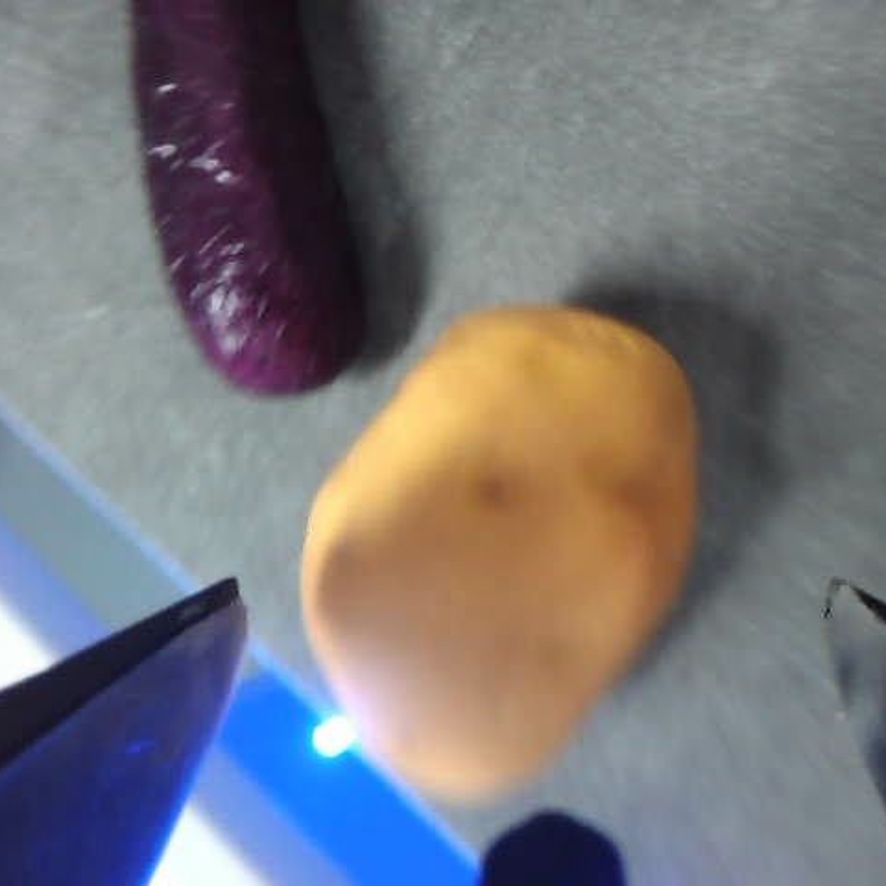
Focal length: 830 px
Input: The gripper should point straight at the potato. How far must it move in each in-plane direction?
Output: left: 6 mm; up: 9 mm
